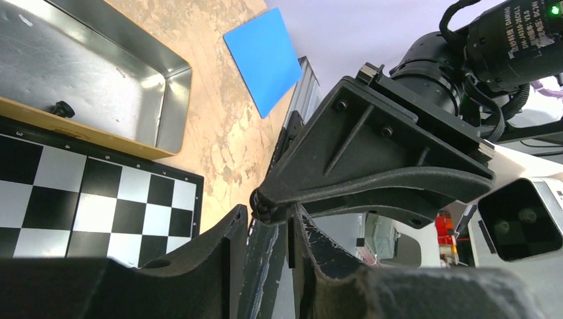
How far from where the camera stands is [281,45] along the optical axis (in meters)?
0.625

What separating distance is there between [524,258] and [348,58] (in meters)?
0.660

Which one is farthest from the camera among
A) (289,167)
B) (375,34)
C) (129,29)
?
(375,34)

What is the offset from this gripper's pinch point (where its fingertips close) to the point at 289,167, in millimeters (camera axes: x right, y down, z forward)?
(9, -22, 0)

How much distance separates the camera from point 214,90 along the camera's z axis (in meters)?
0.435

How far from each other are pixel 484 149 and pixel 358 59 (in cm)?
64.2

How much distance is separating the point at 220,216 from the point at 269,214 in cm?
27.8

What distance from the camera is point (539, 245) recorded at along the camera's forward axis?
6.10 inches

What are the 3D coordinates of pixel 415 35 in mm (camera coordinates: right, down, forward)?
(302, -294, 657)

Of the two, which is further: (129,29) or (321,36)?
(321,36)

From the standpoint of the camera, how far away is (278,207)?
5.74 inches

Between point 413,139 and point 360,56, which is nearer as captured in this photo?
point 413,139

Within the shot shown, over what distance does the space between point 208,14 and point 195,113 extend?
0.175m

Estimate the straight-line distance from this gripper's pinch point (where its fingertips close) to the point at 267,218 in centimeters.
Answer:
0.6

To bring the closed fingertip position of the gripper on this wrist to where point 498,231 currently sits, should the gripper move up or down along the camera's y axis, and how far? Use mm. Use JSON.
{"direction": "down", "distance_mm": 19}

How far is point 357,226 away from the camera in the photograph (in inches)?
36.36

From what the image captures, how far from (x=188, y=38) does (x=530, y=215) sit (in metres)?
0.420

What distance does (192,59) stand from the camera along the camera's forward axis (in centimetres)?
40.2

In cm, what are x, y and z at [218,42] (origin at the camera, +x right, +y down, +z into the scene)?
(-10.9, -19.3, 45.8)

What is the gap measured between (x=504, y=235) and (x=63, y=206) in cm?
31.9

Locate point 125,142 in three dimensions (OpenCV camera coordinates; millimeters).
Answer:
(-142, -17, 252)

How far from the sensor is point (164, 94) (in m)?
0.345

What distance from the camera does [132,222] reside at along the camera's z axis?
0.276 meters

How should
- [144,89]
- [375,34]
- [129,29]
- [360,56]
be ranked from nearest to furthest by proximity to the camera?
[129,29]
[144,89]
[375,34]
[360,56]

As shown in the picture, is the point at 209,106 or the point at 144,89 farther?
the point at 209,106

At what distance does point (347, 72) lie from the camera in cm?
77.5

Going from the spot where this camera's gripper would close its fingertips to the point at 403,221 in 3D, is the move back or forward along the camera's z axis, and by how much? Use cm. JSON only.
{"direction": "forward", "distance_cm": 5.3}
